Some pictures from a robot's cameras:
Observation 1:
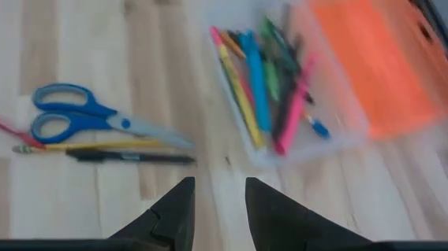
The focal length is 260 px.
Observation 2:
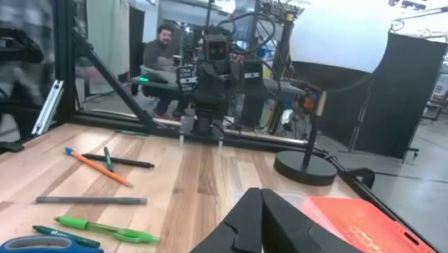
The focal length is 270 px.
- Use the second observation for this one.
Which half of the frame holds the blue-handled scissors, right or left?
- Left.
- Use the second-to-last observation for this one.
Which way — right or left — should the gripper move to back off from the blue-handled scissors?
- Right.
